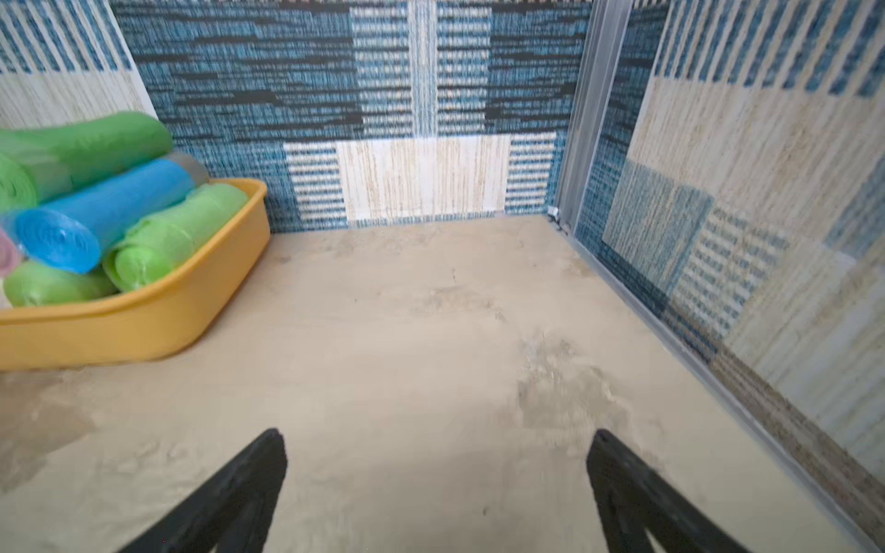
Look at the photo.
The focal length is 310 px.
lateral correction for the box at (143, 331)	left
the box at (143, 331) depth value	0.23 m
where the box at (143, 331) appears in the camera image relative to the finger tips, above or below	above
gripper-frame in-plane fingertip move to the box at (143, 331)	left by 0.22 m and down by 0.05 m
